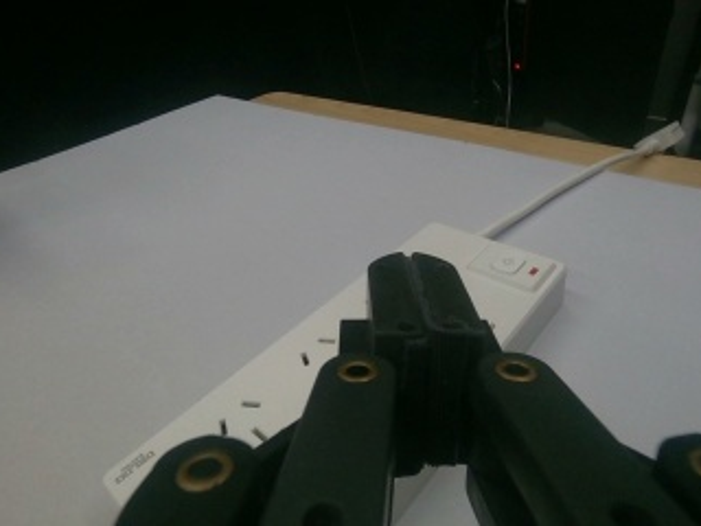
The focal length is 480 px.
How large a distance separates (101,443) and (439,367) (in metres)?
0.198

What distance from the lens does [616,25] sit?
165.4 cm

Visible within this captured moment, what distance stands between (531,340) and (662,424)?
0.207 ft

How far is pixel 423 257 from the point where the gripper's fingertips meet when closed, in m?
0.016

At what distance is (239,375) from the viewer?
211 millimetres

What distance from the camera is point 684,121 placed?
4.939 feet

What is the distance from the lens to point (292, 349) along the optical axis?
8.69 inches

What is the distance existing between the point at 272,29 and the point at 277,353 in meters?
1.311

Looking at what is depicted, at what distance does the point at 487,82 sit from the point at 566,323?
1.787 m

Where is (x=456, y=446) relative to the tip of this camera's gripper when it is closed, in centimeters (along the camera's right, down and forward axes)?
(0.8, 2.5, -3.2)

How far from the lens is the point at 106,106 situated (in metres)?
0.898

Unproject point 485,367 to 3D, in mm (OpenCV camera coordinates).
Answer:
(21, 16, 72)

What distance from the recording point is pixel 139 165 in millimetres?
484

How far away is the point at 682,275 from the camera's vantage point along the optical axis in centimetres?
27.0

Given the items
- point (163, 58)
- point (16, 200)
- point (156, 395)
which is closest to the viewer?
point (156, 395)

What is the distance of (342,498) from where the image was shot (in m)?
0.050

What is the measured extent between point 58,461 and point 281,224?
20.3 centimetres

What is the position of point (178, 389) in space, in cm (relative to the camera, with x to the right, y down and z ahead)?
(-8.6, 6.3, 23.9)

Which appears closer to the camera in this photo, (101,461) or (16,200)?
(101,461)

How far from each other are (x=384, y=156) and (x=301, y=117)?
16.9 cm

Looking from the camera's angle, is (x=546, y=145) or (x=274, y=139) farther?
(x=274, y=139)

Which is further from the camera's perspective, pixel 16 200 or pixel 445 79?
pixel 445 79

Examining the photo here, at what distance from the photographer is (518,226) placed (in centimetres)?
32.8

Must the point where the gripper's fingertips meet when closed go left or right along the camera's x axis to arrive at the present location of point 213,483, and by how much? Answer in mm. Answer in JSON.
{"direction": "left", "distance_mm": 26}

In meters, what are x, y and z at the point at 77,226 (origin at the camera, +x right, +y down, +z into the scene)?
(-0.221, -0.029, 0.387)

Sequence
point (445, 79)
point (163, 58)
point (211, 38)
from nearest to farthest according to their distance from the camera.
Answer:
point (163, 58) → point (211, 38) → point (445, 79)

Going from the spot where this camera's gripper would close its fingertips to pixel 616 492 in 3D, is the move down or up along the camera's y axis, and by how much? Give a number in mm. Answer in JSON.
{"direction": "down", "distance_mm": 17}
